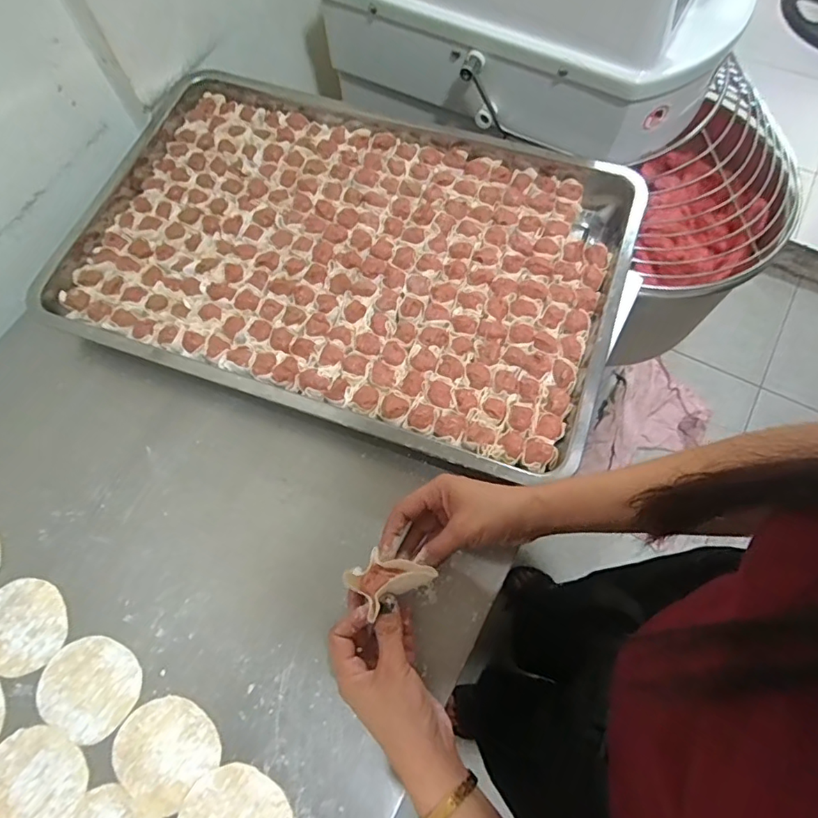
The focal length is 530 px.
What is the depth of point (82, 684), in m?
0.454
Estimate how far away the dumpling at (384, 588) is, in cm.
41.9
